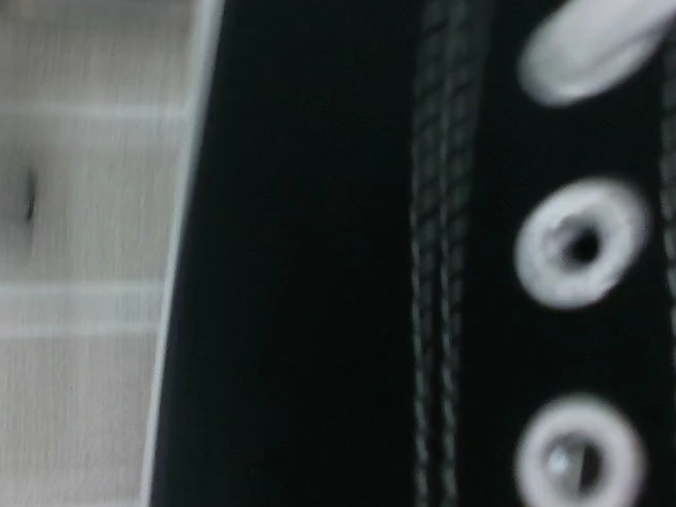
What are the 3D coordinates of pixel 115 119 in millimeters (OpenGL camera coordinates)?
(-49, 30, -205)

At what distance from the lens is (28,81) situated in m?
0.200

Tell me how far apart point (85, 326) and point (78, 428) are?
0.022 m

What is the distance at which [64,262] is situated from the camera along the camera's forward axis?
0.202 metres

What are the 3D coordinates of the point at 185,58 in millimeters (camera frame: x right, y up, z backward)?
(-35, 44, -210)

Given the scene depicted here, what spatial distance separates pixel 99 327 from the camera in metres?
0.204

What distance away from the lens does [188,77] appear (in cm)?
21.0

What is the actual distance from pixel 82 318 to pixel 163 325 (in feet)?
0.058

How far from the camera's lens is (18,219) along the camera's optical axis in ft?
0.656

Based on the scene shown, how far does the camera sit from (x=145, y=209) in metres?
0.207

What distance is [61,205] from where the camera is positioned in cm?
20.2

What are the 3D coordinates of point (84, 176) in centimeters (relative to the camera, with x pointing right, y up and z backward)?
(-5.6, 1.7, -20.4)

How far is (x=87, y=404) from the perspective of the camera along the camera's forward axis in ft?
0.667

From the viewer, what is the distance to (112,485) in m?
0.205
